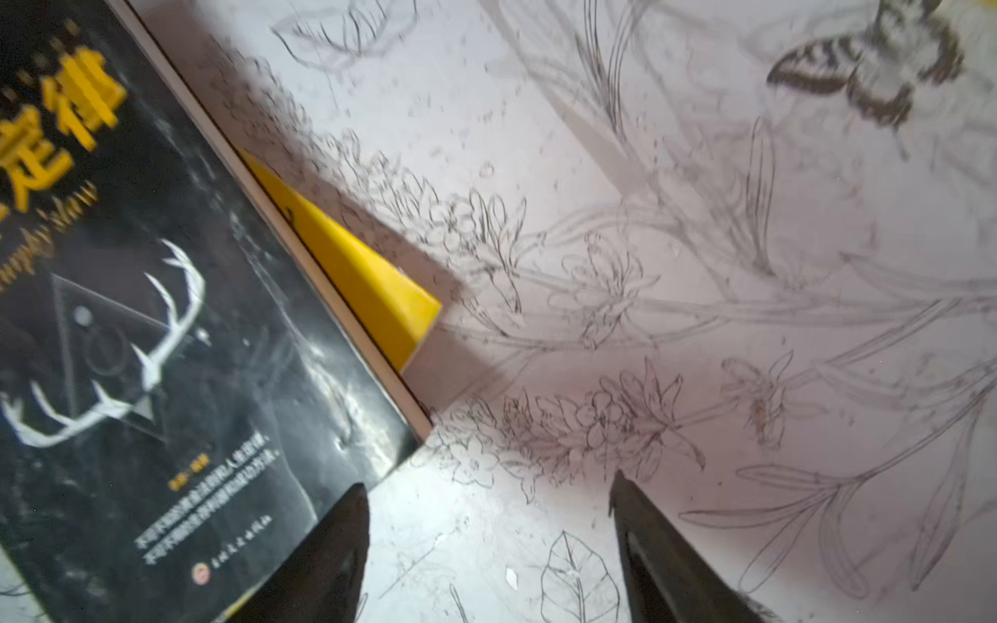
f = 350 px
If someone wants to set a spoon beside the black book located at x=202, y=394 on the same side as the gripper, which side, left or right, in the camera's view should they use? right
If you stuck a marker halfway between the black book located at x=202, y=394 and the yellow book located at x=396, y=310, which side of the marker would the yellow book located at x=396, y=310 be on, left or right? right
